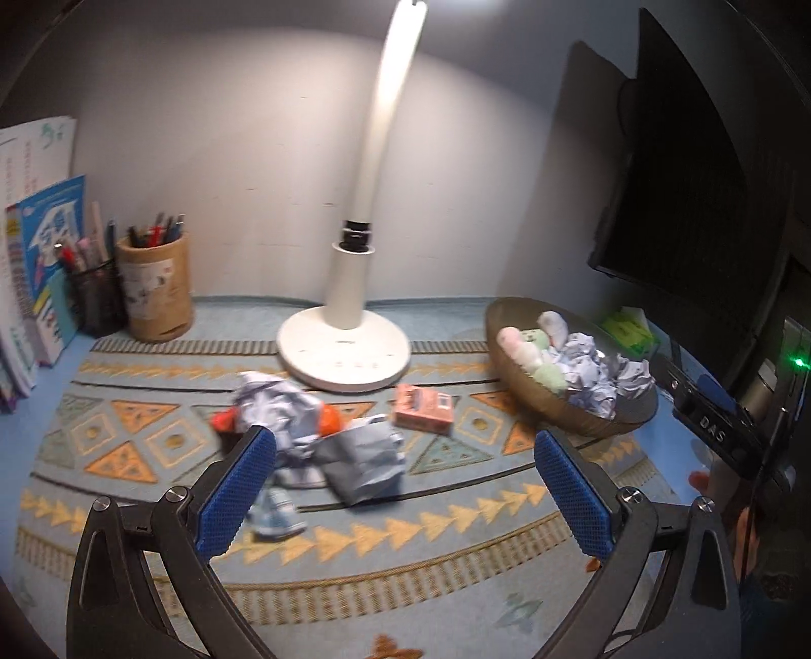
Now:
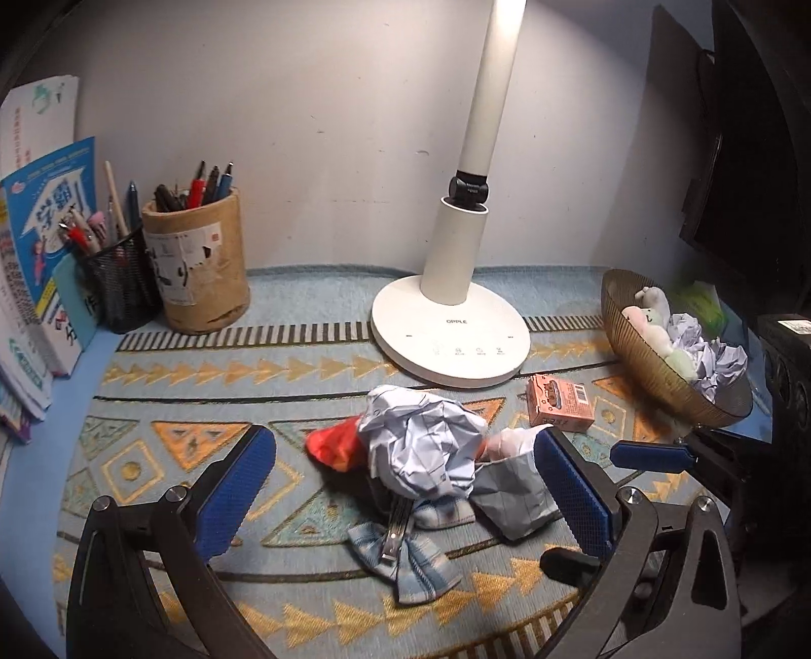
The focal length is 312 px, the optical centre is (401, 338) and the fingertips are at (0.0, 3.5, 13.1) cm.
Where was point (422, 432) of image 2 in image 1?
[268, 401]
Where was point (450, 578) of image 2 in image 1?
[293, 523]
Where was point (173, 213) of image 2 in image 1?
[139, 249]
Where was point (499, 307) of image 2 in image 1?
[387, 332]
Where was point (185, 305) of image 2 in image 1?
[144, 319]
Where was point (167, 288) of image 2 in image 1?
[132, 305]
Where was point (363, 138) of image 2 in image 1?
[282, 194]
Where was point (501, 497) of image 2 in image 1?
[338, 466]
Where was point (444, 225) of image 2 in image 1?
[336, 265]
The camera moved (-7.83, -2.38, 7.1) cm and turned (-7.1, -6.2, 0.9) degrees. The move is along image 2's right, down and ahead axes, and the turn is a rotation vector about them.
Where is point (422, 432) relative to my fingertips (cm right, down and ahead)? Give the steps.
In image 1: (268, 401)
Lens distortion: too large to triangulate
Depth ≈ 13.8 cm
Right of the camera ≈ 1.0 cm
Down from the camera ≈ 4.3 cm
Offset = (right, down, depth) − fingertips = (1.0, 4.3, 13.8) − (0.0, 3.5, 13.1) = (1.0, 0.8, 0.7) cm
Between the fingers? yes
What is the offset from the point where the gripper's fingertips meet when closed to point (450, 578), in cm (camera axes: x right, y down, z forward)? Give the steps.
In image 1: (293, 523)
Lens distortion: too large to triangulate
Depth ≈ 12.9 cm
Right of the camera ≈ 2.6 cm
Down from the camera ≈ 12.9 cm
Offset = (right, down, depth) − fingertips = (2.6, 12.9, 12.9) − (0.0, 3.5, 13.1) = (2.6, 9.4, -0.2) cm
Between the fingers? no
